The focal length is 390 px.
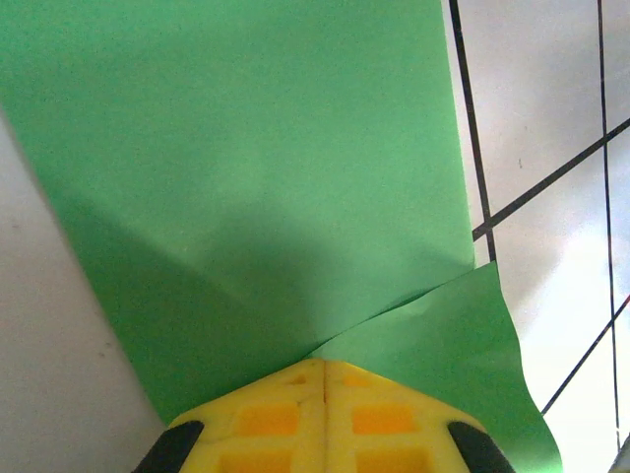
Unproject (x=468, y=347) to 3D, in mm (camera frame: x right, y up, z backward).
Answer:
(48, -34, -121)

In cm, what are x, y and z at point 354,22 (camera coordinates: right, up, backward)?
(1.0, 5.0, -9.0)

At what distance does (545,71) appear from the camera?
0.142 metres

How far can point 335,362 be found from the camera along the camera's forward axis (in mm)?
89

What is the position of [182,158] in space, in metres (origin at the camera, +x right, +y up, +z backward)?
(-0.024, 0.015, -0.071)

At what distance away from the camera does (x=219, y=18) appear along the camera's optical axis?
72 millimetres

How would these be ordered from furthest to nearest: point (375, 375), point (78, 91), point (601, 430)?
point (601, 430)
point (375, 375)
point (78, 91)

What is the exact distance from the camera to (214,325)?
78mm

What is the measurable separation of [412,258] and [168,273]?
67 mm

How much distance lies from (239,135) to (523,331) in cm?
13.7

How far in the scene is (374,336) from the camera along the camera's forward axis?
4.04 inches

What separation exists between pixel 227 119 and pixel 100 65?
2.3cm

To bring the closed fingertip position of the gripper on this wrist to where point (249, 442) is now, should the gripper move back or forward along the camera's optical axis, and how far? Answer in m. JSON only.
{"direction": "back", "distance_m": 0.034}

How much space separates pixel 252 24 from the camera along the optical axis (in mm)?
76

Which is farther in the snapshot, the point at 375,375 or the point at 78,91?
the point at 375,375

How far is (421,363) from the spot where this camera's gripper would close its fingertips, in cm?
3.4

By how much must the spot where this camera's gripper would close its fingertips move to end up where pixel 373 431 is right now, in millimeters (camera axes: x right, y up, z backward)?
(10, -2, 22)

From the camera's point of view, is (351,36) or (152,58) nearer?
(152,58)

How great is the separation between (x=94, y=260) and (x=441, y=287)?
9.3cm

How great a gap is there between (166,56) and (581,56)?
0.548 feet

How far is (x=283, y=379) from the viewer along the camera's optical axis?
0.080 m

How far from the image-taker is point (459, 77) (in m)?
0.114

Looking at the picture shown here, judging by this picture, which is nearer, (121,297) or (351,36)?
(121,297)

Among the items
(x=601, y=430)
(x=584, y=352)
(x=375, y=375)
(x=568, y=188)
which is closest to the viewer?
(x=375, y=375)

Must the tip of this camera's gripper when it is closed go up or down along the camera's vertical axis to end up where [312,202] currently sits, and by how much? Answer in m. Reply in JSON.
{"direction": "up", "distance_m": 0.042}

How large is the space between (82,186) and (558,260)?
0.176 metres

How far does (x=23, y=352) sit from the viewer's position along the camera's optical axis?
0.060 metres
